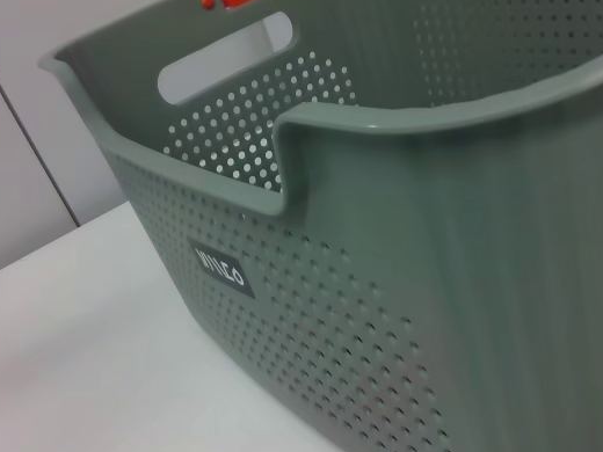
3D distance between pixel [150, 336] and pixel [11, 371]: 10.8 cm
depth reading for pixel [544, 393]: 20.2 cm
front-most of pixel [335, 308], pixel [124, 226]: pixel [335, 308]
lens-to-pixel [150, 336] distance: 48.6 cm
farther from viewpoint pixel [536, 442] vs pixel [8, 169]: pixel [8, 169]
